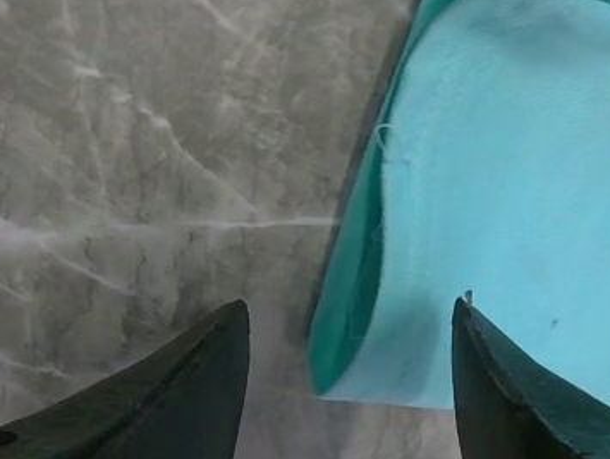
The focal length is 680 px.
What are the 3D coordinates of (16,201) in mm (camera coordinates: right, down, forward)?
(-57, -5, 140)

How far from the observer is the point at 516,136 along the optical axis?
0.17m

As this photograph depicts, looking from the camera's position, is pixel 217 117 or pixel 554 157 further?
pixel 554 157

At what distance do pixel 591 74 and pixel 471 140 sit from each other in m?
0.04

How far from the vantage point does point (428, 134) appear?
0.518ft

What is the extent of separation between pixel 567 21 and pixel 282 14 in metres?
0.06

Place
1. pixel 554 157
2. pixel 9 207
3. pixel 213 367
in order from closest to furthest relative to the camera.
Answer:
pixel 213 367 < pixel 9 207 < pixel 554 157

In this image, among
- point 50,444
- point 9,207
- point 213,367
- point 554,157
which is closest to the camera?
point 50,444

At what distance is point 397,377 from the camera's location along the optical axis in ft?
0.53

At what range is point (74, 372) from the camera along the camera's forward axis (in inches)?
6.05

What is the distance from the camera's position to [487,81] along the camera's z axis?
157mm

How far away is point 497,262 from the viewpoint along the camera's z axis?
0.572 ft

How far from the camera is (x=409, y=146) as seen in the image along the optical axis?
156 mm

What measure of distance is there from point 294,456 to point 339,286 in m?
0.05

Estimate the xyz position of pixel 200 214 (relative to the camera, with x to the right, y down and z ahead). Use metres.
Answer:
(-0.022, -0.003, 0.150)

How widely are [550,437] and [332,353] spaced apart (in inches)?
3.40

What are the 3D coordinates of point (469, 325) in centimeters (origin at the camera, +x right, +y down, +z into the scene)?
(3.1, 1.8, 12.6)

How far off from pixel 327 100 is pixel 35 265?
0.231 ft

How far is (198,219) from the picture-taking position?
0.15m

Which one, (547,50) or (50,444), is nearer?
(50,444)

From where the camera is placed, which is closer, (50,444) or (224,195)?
(50,444)

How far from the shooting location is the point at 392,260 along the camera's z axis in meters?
0.15

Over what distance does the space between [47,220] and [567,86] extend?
124mm
